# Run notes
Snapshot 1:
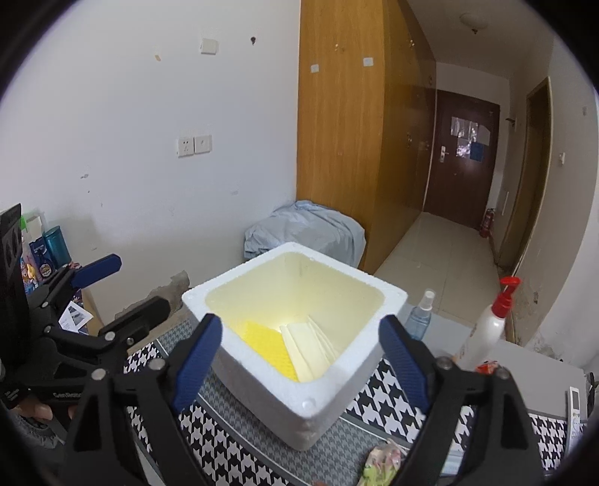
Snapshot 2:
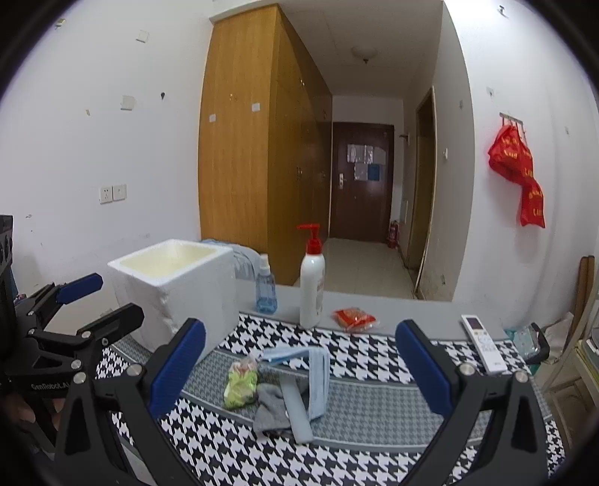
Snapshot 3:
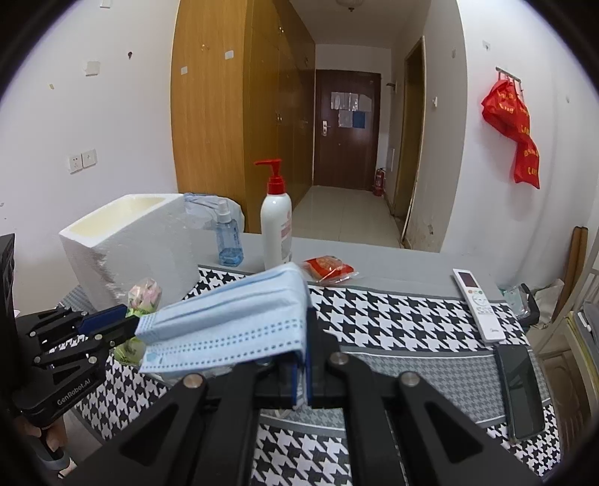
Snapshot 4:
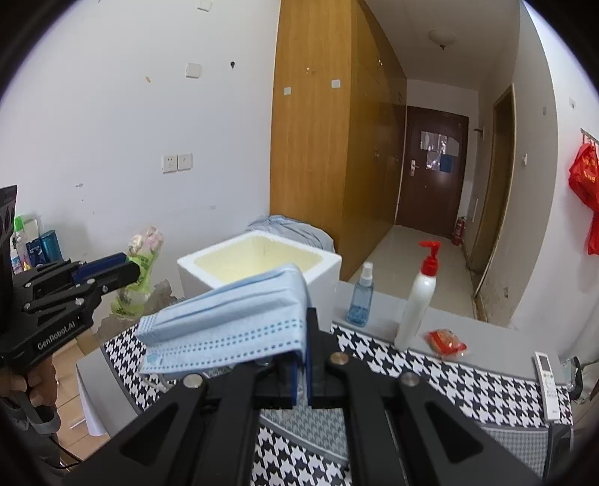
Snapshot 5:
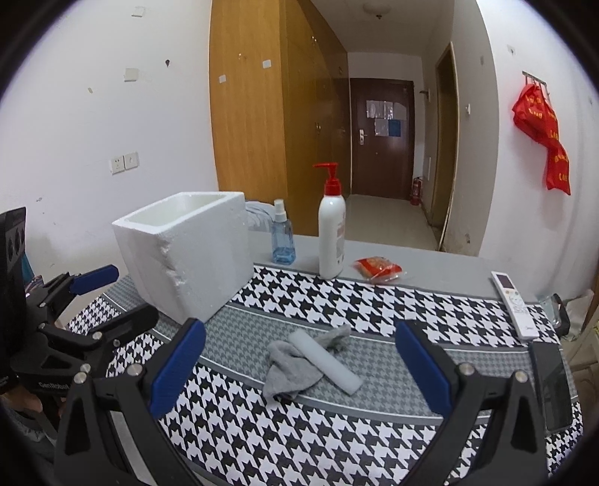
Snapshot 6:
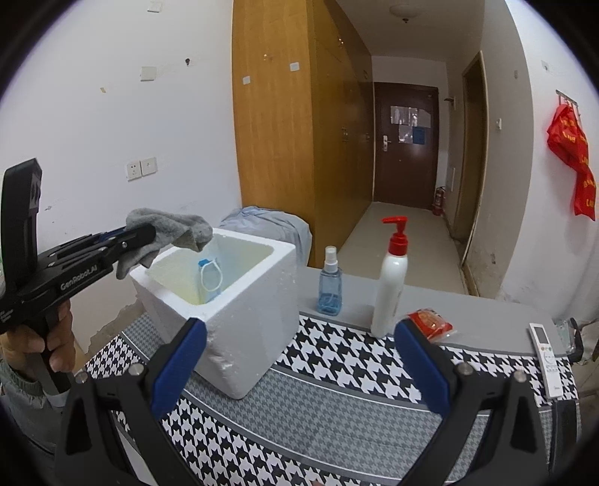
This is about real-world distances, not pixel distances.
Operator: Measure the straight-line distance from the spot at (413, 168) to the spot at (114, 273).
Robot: approx 3813 millimeters
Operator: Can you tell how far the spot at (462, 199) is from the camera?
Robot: Approximately 2083 millimeters.
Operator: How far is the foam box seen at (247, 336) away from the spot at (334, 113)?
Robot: Around 1714 millimeters.
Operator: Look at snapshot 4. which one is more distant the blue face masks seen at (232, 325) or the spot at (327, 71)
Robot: It's the spot at (327, 71).
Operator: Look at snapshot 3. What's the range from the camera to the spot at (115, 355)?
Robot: Approximately 149 millimeters.
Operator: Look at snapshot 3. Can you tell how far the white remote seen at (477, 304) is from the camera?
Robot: The camera is 297 millimeters from the white remote seen at (477, 304).
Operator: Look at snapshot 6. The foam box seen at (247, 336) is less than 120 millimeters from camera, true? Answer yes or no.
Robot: no
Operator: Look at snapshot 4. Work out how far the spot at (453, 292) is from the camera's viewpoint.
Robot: 1822 millimeters, roughly.
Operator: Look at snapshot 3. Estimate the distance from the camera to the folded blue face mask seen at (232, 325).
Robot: It's roughly 87 millimeters from the lens.
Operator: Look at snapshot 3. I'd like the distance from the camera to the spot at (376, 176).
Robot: 3360 millimeters from the camera.
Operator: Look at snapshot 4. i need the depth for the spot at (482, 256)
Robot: It's about 2066 millimeters away.
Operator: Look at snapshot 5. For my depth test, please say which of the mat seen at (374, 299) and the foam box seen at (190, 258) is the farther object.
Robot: The farther one is the mat.
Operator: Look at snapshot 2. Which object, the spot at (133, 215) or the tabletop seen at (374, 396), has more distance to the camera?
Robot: The spot at (133, 215) is more distant.
